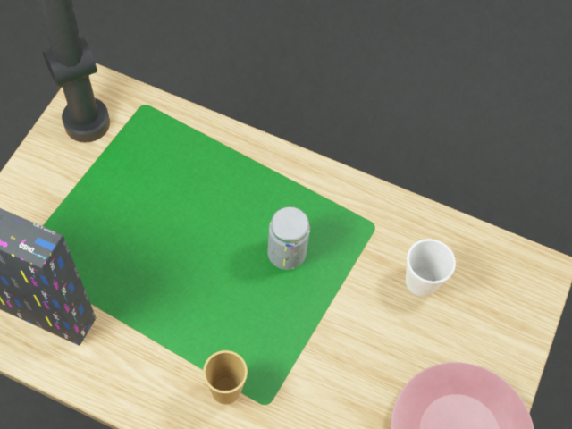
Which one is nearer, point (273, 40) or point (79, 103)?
point (79, 103)

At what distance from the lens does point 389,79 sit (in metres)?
2.859

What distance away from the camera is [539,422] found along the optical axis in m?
2.347

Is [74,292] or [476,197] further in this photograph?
[476,197]

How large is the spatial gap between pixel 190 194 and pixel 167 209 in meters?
0.051

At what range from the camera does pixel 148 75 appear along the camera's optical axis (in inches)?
111.13

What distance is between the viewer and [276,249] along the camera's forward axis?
142.5cm

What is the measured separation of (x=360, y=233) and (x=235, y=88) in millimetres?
1396

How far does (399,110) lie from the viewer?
2.804 m

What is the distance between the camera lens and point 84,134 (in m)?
1.558

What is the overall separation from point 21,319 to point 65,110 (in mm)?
396

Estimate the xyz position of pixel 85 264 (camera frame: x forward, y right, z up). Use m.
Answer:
(1.473, -0.341, -0.084)

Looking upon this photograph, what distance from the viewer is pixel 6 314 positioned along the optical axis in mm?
1425

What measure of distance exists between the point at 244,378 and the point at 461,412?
358 mm

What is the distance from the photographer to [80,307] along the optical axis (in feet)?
4.380

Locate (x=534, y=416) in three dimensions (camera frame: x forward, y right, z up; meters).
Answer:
(2.353, 0.671, -0.546)

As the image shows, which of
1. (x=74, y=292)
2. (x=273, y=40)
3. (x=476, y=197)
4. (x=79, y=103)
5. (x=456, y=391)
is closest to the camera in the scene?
(x=74, y=292)
